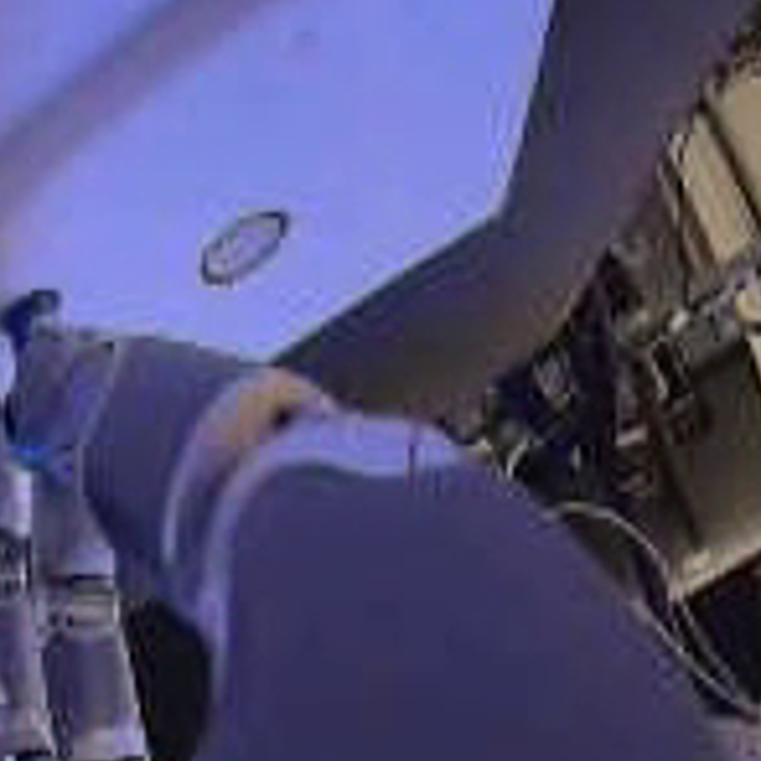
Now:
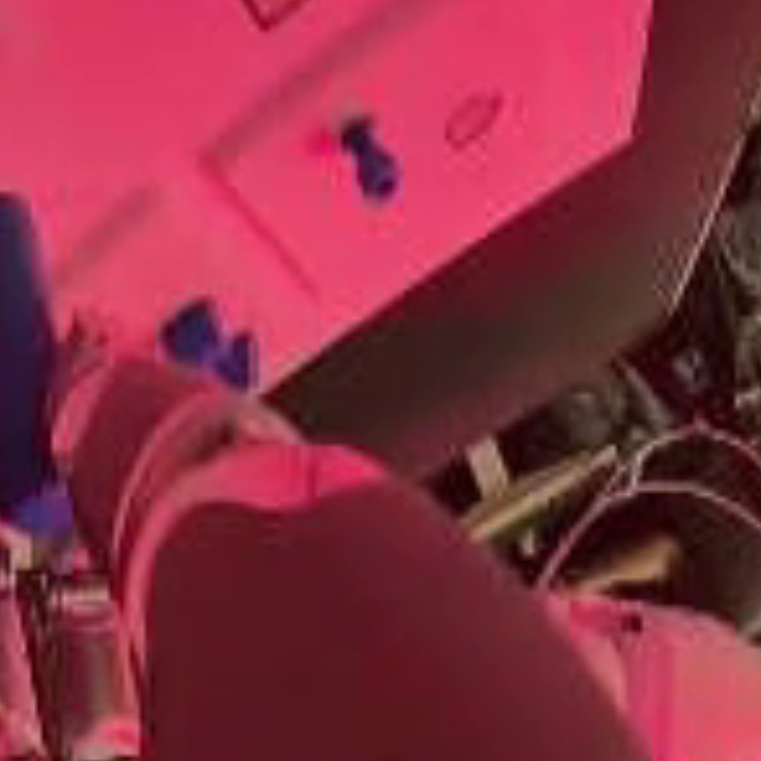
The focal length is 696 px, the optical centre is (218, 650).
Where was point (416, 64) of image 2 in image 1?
[124, 203]
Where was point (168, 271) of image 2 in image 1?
out of view
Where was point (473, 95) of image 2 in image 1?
[241, 221]
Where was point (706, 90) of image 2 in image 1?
[604, 153]
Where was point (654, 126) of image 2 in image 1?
[531, 199]
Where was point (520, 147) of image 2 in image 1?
[338, 251]
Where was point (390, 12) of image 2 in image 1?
[47, 143]
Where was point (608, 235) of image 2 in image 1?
[471, 302]
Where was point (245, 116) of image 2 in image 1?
out of view
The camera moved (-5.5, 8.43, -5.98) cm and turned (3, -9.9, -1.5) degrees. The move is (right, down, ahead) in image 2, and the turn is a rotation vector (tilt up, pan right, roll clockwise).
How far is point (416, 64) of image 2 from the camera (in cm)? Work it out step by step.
Same point in image 1: (124, 203)
Lens distortion: too large to triangulate
Estimated depth ~ 17.7 cm
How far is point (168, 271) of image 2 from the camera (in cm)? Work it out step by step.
Same point in image 1: out of view, so can't triangulate
Estimated depth ~ 22.6 cm
